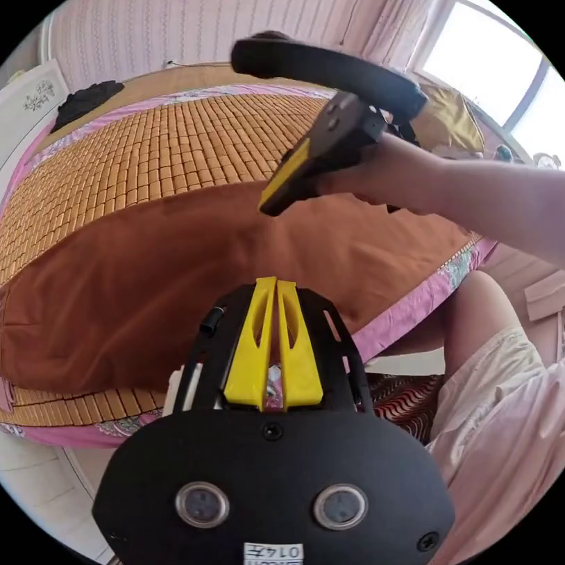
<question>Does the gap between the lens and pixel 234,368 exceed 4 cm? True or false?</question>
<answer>True.</answer>
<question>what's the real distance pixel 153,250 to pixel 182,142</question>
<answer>35.6 cm.</answer>
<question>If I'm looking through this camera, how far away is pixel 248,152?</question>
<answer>41.5 cm.</answer>
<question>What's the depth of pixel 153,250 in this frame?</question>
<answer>24.8 cm.</answer>
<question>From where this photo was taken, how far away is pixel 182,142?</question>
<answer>39.0 cm.</answer>
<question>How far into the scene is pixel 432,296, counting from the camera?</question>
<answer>35.9 cm.</answer>
